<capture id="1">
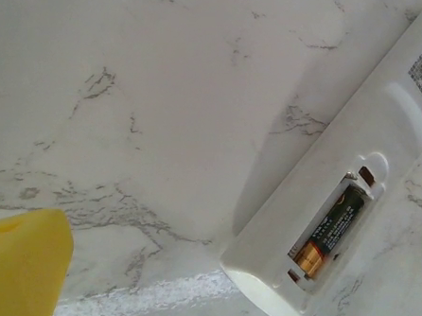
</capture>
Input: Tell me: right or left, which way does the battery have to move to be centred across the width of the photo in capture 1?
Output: left
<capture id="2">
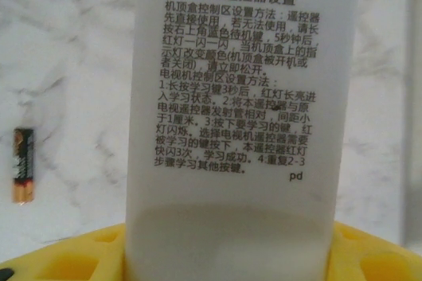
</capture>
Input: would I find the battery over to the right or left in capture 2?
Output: left
